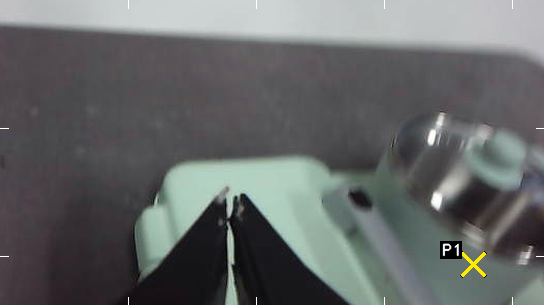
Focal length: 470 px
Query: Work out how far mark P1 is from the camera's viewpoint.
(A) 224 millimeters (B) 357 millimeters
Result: B
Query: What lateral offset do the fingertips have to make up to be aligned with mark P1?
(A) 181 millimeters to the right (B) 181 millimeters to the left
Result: A
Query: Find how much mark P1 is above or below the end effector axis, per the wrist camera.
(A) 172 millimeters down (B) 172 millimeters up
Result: A
